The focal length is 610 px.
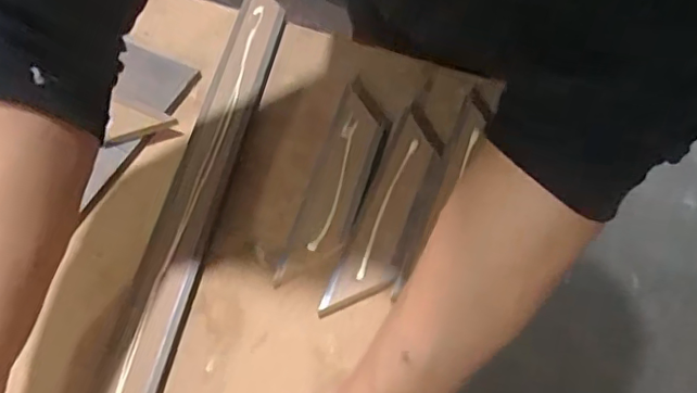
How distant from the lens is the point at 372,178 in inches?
19.01

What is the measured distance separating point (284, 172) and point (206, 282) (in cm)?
10.8

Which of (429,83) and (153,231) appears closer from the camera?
(153,231)

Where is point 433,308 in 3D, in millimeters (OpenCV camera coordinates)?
(43, 57, 305)

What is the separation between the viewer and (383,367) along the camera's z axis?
334 millimetres

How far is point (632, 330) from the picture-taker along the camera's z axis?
1298 millimetres

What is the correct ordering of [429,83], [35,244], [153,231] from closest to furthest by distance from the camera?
[35,244], [153,231], [429,83]

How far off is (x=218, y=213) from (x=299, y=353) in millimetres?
130

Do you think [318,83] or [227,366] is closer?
[227,366]

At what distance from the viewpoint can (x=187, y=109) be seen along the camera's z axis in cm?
54.4

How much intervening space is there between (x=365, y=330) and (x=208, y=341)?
0.112 m

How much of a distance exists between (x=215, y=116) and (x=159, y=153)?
0.056 metres

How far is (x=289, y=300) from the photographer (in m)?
0.447

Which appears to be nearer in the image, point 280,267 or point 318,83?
point 280,267

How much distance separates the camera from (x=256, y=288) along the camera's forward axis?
45.3 centimetres

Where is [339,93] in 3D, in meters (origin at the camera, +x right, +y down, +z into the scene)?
(-0.008, -0.089, 0.532)

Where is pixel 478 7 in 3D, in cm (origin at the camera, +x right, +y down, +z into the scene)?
(11.2, -16.2, 52.1)

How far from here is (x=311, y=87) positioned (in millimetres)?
543

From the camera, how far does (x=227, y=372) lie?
426 millimetres

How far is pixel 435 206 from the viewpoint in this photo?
1.533 feet

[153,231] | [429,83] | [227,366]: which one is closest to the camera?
[227,366]

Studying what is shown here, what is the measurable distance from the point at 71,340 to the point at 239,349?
12.6cm

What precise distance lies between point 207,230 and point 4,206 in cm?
15.9
